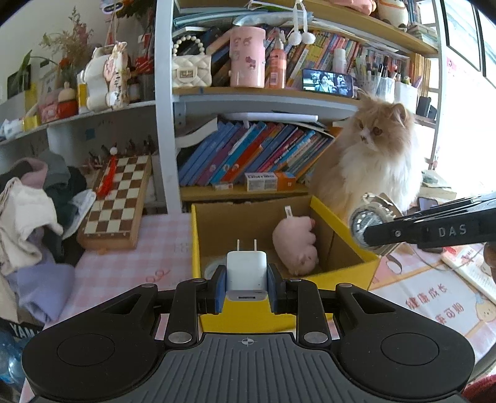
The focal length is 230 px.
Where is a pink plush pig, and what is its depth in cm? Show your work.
Position in the image: (293, 240)
Opposite edges: (274, 247), (313, 244)
Size in pixels = √((313 - 274)² + (247 - 244)²) = 39 px
True size ≈ 7.0 cm
Distance from the camera = focal length × true size / size in pixels = 230 × 7.0 / 39 = 41.3 cm
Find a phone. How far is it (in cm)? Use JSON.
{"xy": [316, 80], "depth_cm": 53.6}
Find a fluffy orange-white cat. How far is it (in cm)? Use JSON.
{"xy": [376, 156], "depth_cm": 35.1}
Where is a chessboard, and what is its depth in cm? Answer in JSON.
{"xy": [111, 225], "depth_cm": 43.9}
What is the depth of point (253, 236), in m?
0.450
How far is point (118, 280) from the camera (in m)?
0.373
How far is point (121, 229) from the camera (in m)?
0.436
